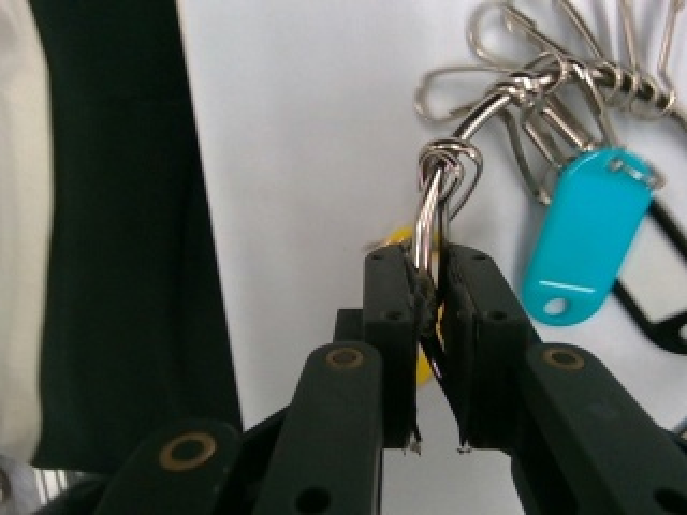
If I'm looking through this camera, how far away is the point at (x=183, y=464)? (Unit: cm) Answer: 5.4 centimeters.
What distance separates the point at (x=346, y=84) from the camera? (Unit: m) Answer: 0.128 meters.
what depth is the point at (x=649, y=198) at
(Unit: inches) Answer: 3.9 inches.
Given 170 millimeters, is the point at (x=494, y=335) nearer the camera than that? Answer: Yes.
